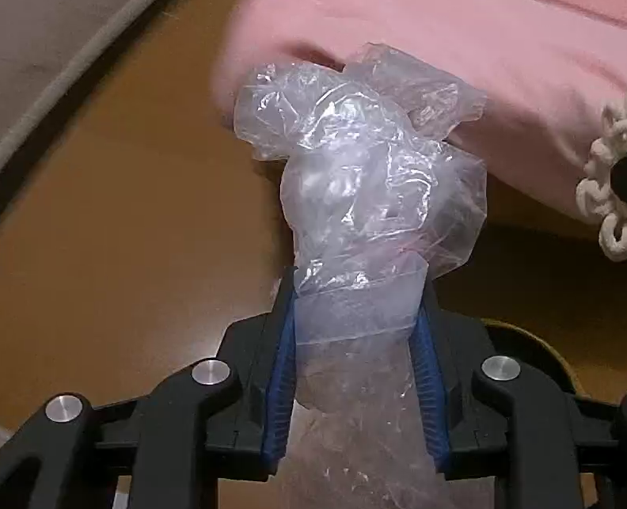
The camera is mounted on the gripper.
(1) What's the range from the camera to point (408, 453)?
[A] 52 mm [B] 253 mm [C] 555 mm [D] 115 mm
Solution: D
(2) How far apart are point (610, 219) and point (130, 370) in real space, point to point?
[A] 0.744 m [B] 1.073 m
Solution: A
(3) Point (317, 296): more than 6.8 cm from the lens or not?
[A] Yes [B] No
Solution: A
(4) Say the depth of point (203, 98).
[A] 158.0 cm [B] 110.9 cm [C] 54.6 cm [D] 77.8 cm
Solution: B
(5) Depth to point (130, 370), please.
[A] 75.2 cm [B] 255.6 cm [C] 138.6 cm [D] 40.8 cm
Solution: A
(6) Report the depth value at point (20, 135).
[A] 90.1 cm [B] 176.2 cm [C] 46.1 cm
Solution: A
